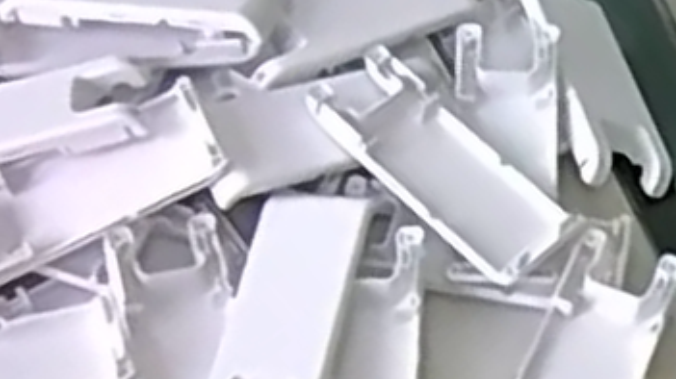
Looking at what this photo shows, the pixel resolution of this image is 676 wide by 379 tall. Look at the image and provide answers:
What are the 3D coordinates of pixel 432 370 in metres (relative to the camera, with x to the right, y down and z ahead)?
(0.032, 0.061, 0.441)

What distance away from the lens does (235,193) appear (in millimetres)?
465

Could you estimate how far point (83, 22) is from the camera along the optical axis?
502 millimetres

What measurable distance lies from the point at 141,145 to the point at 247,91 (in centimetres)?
4.9

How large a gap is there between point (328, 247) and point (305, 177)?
0.110 ft

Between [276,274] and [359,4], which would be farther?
[359,4]

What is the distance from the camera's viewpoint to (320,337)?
1.410 ft

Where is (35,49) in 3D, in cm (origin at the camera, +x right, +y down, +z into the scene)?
(-11.3, -5.3, 50.2)

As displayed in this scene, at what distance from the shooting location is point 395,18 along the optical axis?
0.514 metres

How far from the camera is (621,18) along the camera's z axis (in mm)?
549

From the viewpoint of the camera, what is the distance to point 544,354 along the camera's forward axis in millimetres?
437

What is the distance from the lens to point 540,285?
44.5 cm

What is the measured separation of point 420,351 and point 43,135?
0.152m

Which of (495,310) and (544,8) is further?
(544,8)

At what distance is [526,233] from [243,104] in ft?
0.393

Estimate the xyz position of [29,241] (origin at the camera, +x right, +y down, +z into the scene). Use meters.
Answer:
(-0.105, 0.018, 0.461)

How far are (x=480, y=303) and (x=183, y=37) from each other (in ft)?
0.483

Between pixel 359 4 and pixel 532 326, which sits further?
pixel 359 4

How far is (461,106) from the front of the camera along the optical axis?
0.493 metres

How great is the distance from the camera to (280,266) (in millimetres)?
456

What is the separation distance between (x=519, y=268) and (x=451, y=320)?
31 mm
